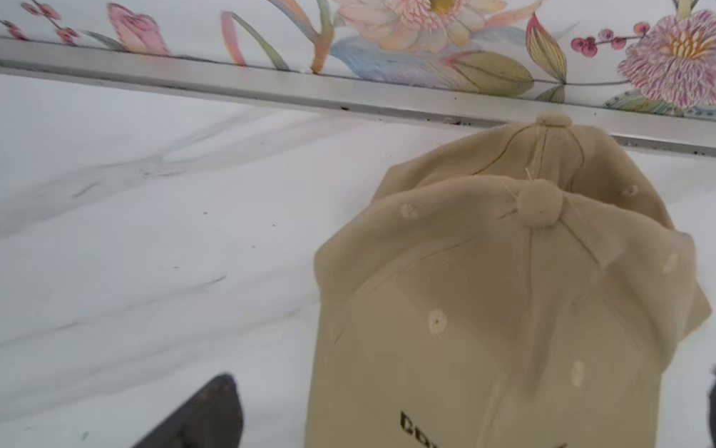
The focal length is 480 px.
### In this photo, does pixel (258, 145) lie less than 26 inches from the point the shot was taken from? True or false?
true

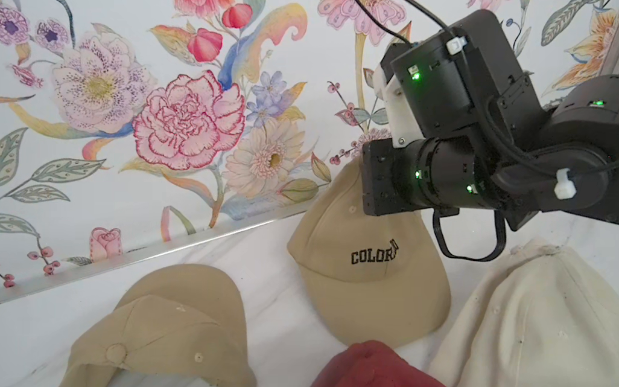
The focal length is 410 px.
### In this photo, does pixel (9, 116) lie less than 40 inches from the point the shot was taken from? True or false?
true

